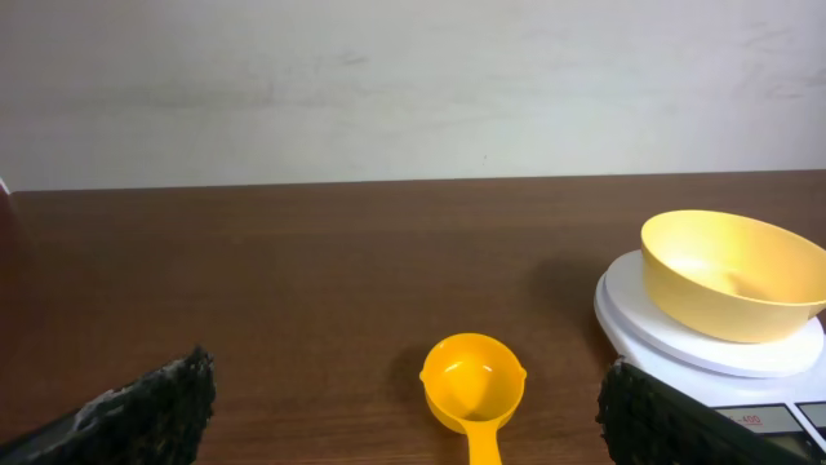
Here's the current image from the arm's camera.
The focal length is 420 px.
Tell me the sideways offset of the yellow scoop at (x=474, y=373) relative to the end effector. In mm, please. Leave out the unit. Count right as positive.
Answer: 42
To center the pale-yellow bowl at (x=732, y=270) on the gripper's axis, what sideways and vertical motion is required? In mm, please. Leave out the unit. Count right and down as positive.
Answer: [260, 104]
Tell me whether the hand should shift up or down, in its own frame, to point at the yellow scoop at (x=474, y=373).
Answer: down
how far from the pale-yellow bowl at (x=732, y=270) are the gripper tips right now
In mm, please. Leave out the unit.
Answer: 357
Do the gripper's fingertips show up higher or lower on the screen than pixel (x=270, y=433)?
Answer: higher
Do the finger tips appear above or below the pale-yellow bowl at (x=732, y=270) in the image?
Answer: below
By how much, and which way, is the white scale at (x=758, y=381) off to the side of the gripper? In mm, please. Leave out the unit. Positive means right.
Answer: 225
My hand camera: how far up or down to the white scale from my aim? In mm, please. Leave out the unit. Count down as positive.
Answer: 133
